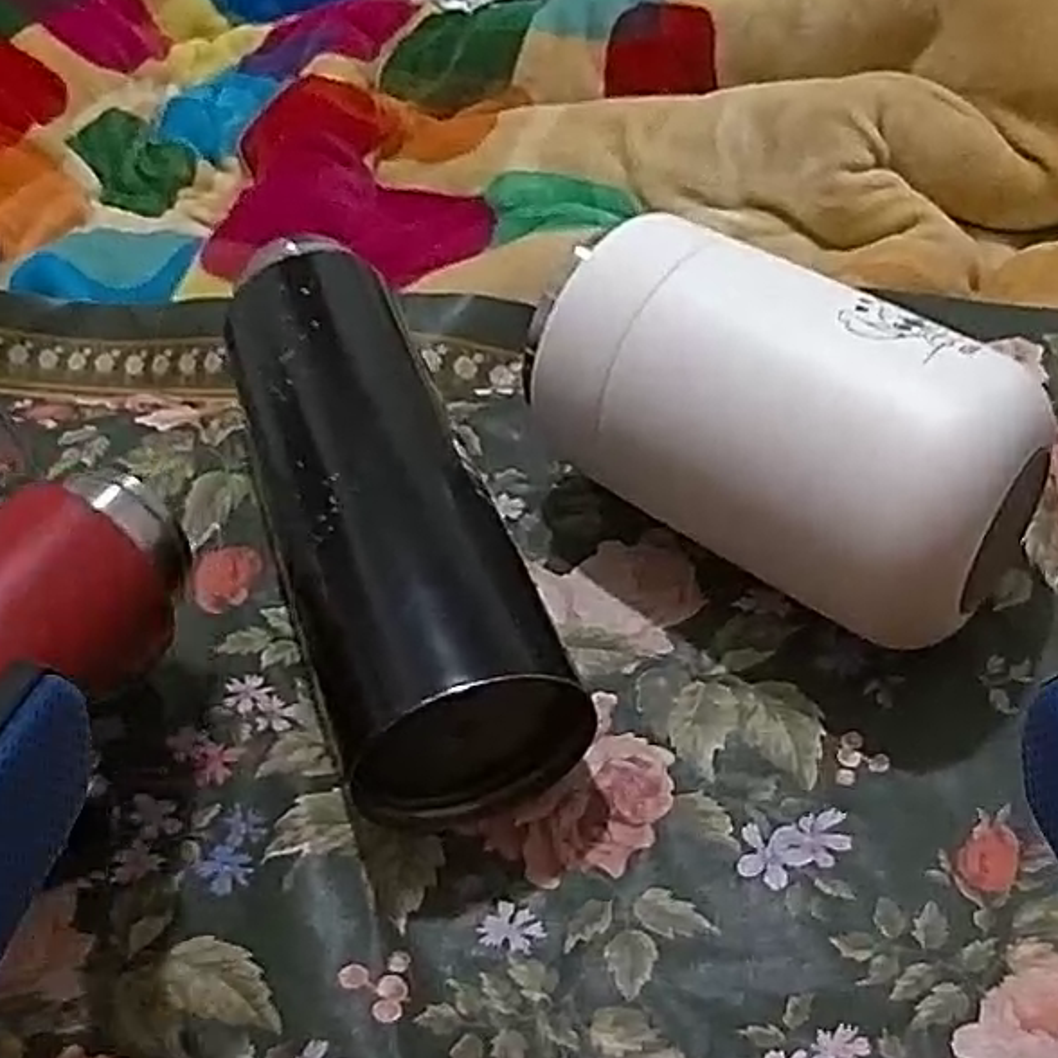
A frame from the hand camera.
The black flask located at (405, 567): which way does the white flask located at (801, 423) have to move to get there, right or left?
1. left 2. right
1

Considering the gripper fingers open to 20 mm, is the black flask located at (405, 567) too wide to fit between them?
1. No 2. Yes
2

